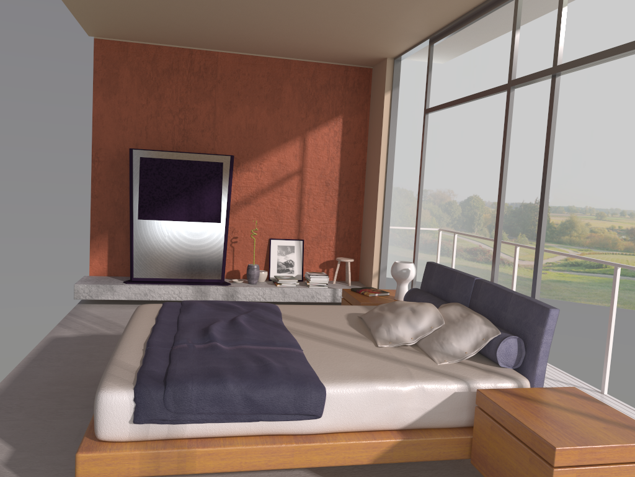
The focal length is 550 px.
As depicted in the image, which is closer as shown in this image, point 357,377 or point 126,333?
point 357,377

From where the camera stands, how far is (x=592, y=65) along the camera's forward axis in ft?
11.2

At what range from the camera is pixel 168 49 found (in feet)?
22.2

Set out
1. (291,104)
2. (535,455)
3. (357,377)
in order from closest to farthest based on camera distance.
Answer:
(535,455), (357,377), (291,104)

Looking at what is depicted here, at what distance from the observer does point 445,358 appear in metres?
3.16

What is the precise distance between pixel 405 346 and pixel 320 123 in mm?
4431

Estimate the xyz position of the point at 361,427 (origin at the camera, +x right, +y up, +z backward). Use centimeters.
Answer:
(22, -94, -275)

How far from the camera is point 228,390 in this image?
255 centimetres

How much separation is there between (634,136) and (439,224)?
7.92m

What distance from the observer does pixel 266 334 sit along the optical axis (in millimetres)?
3432

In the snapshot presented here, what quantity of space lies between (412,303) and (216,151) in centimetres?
405

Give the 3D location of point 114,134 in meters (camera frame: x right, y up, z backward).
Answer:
(-2.49, 1.27, -6.73)

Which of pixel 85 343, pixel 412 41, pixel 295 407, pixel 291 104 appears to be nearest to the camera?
pixel 295 407

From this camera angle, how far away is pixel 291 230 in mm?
7315

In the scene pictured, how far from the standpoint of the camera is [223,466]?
2.55 metres

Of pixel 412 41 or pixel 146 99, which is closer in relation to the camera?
pixel 412 41

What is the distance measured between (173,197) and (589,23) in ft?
65.5

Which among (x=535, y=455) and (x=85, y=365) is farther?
(x=85, y=365)

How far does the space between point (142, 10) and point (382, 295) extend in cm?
364

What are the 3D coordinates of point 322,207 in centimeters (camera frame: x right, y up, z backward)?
(6, 41, -738)

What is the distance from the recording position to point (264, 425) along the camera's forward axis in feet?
8.65

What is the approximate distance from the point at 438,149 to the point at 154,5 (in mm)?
19521

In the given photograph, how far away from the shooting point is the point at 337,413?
271 cm
